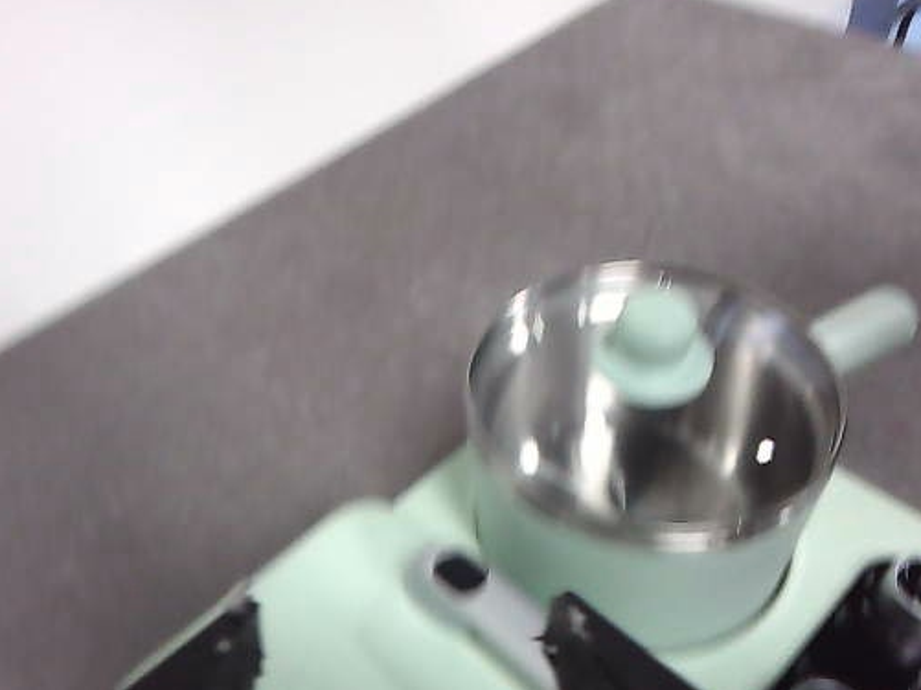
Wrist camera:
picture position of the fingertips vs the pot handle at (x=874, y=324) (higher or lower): lower
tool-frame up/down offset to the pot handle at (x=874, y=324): down by 0.031 m
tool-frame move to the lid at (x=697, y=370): right by 0.118 m / down by 0.030 m / forward by 0.225 m
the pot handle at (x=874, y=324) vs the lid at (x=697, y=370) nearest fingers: lid
